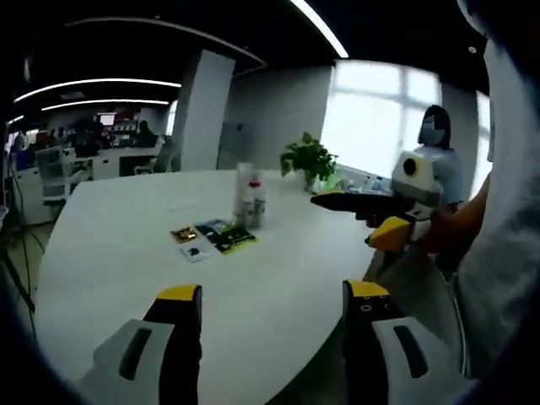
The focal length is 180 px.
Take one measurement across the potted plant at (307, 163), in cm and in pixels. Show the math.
Physical size ≈ 36.4 cm
Opposite edges: (287, 147), (325, 179)
Size in pixels = sqrt((325 - 287)^2 + (179 - 147)^2) = 50 px
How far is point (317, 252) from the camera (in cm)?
45.2
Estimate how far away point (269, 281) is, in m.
0.324
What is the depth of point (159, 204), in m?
0.550
